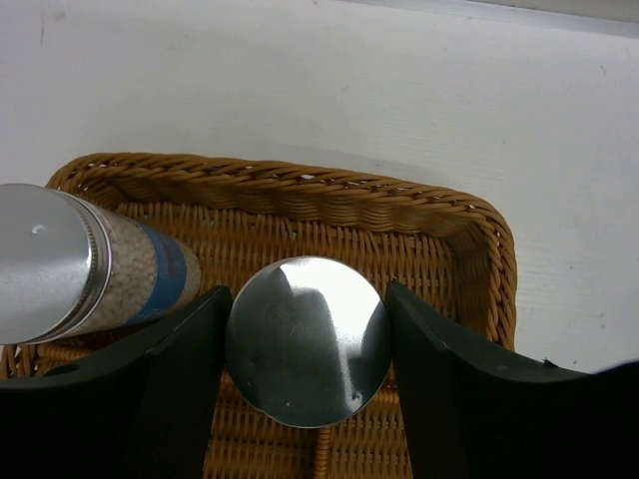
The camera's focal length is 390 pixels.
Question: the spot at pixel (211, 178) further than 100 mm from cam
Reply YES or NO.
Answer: YES.

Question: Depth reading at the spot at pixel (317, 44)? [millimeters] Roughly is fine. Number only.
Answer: 325

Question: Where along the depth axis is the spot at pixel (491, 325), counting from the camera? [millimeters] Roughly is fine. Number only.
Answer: 231

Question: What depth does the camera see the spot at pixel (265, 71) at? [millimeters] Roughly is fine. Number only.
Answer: 320

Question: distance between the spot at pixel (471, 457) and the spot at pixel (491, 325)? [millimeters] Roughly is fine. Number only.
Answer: 179

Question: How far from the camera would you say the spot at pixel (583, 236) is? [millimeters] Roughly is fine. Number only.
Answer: 303

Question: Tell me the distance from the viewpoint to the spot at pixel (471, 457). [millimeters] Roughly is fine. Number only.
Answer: 68

